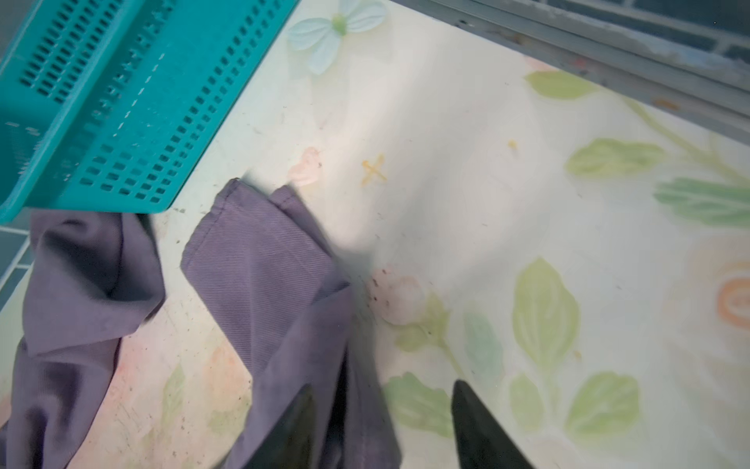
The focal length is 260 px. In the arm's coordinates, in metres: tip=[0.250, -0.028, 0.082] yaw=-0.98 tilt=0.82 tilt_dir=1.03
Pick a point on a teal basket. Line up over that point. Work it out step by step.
Teal basket: pixel (123, 77)
Spot straight below the gripper: (429, 362)
Gap right in the picture ≈ -0.202 m
Gap up in the picture ≈ 0.194 m
Picture right, in the arm's axes = (cos(yaw), sin(yaw)) = (cos(-0.98), sin(-0.98)) = (0.557, -0.830)
Picture up, in the arm's axes = (-sin(yaw), cos(yaw)) = (0.830, 0.557)
Move = gap right × picture right + gap up × picture up = -0.202 × (0.557, -0.830) + 0.194 × (0.830, 0.557) = (0.049, 0.276) m
Target = tip + move = (0.250, -0.028) + (0.049, 0.276) = (0.299, 0.248) m
Distance to move = √(0.049² + 0.276²) = 0.280 m
Lined up already (within 0.02 m)? 0.280 ≥ 0.02, so no
